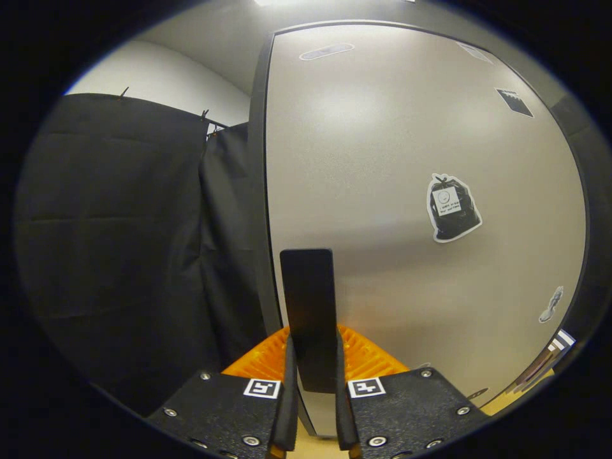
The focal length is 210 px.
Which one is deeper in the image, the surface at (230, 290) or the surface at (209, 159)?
The surface at (209, 159)

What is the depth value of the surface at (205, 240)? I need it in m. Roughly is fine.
Approx. 1.00 meters

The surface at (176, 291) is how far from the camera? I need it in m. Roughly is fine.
Approx. 0.84 meters

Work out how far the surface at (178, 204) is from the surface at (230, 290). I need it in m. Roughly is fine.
Approx. 0.58 meters

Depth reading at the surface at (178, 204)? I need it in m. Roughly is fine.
Approx. 0.95 meters

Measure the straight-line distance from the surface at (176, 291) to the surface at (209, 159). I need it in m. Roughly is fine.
Approx. 0.87 meters

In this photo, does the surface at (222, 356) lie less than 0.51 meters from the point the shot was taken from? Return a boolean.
False

